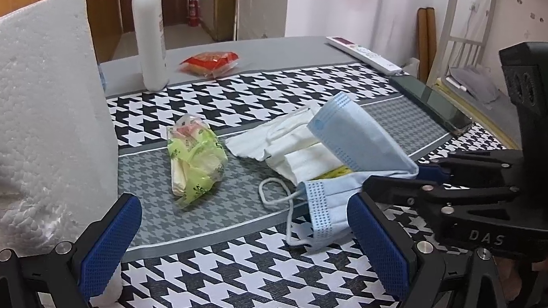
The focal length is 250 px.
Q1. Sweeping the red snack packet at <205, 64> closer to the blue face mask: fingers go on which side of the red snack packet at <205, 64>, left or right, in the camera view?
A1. Left

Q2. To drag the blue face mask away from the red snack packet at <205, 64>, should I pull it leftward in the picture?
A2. No

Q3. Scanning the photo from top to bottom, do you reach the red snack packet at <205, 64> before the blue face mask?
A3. Yes

